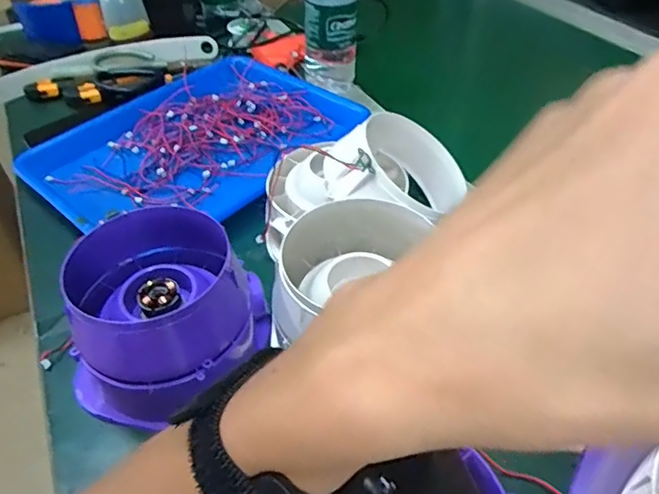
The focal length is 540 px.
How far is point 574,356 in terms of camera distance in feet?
0.327

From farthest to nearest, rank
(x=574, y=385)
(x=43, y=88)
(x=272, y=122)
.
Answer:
(x=43, y=88) > (x=272, y=122) > (x=574, y=385)

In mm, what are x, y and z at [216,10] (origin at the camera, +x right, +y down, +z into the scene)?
(-184, -383, 857)

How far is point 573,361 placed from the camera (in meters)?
0.100

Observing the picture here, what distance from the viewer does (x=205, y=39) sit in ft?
2.389

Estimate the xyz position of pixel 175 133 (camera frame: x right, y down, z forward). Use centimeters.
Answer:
(-17.6, -13.0, 60.5)

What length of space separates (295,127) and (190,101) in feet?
0.478

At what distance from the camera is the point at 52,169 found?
1.976 ft

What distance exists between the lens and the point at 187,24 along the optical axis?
2.737 feet

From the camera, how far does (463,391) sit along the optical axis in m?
0.112

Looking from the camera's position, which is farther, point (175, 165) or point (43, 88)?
point (43, 88)

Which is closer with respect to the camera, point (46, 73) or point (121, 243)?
point (121, 243)

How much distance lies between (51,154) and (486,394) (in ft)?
2.011

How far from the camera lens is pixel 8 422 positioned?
4.355 ft

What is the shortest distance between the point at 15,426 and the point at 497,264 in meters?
1.563

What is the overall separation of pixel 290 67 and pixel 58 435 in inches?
20.72

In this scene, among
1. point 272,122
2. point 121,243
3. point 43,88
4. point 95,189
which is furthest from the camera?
point 43,88

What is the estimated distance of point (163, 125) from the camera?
613mm

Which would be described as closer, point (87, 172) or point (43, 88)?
point (87, 172)

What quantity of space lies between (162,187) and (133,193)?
0.103 feet

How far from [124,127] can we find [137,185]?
99 mm

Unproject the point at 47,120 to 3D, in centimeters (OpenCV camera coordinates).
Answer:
(-37.9, -17.0, 69.9)

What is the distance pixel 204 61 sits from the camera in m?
0.735
